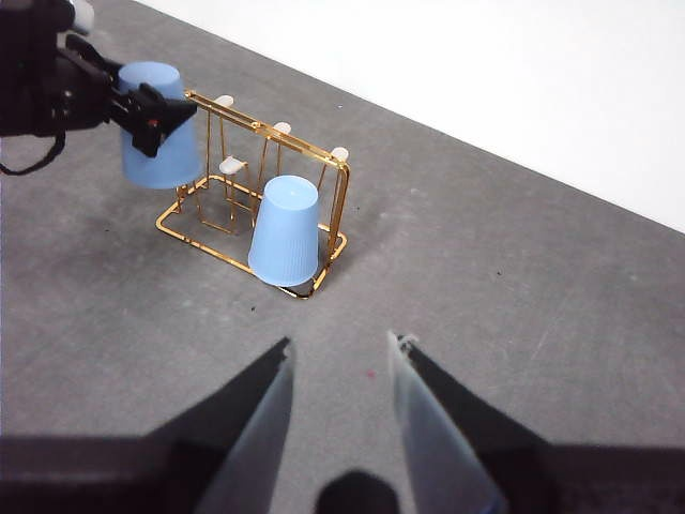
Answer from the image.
the pale blue ribbed plastic cup at (284, 252) lateral offset relative to the gripper ... Left by 7.1 cm.
end effector approach distance the pale blue ribbed plastic cup at (284, 252) ... 37.5 cm.
